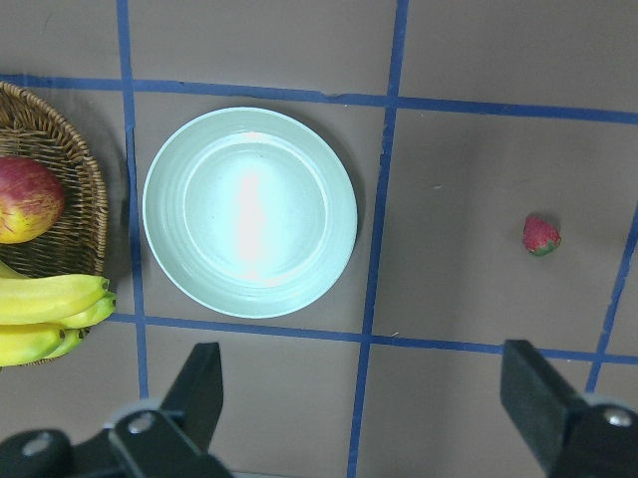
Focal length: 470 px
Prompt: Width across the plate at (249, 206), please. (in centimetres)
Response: 19.5 cm

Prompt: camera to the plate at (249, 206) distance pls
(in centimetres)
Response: 43.9 cm

